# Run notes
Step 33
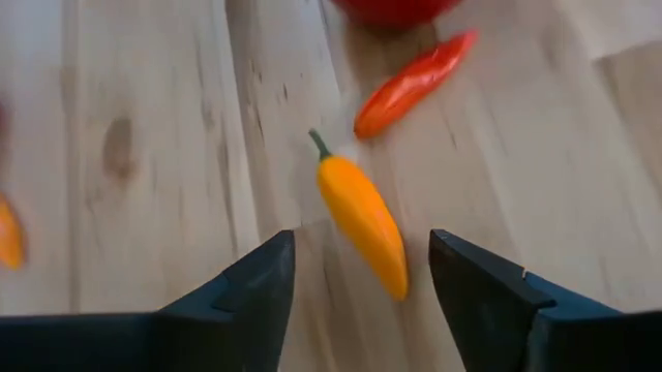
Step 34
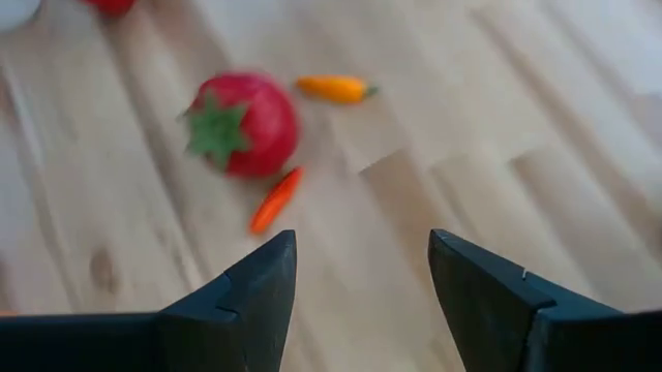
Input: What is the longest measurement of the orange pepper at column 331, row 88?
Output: 58 millimeters
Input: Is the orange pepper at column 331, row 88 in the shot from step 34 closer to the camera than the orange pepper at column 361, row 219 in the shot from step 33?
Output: nope
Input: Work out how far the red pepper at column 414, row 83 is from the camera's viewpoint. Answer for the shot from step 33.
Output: 119 millimeters
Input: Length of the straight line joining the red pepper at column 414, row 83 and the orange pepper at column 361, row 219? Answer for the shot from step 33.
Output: 52 millimeters
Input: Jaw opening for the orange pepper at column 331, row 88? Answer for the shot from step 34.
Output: 19 millimeters
